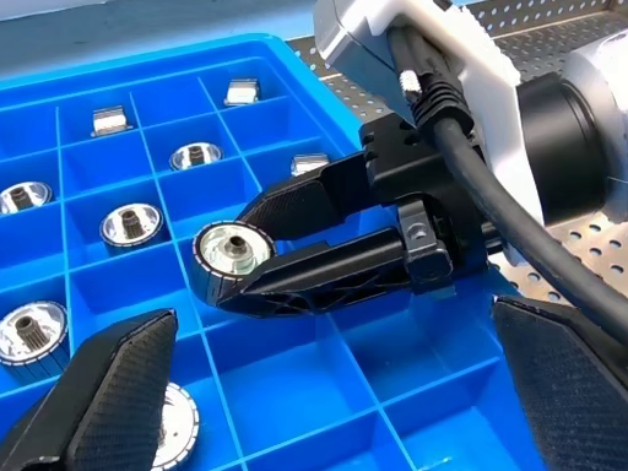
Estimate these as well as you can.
Question: Less than 10 inches from the camera: is that where point 390,70 is?
Answer: Yep.

Question: Does point 434,11 appear closer to the camera than point 319,254 in this picture?
Answer: Yep.

Question: farther from camera: point 214,195 than point 239,350?
Answer: Yep.

Question: Find the distance between point 286,215 and the camera.
Answer: Point 286,215 sits about 8.3 inches away.

